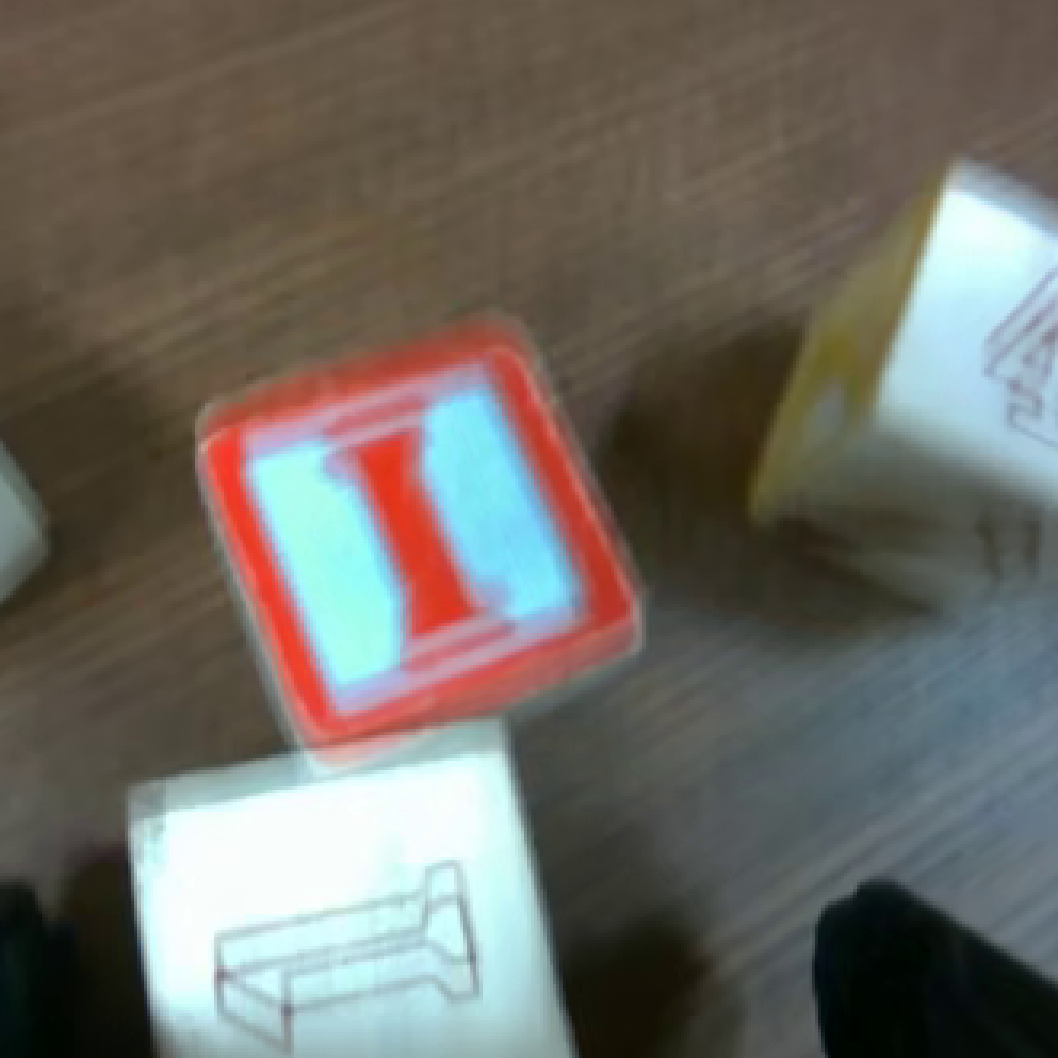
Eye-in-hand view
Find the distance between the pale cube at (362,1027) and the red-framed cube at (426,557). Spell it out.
Four centimetres

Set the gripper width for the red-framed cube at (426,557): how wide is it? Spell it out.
Three centimetres

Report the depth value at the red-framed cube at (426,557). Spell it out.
Nine centimetres

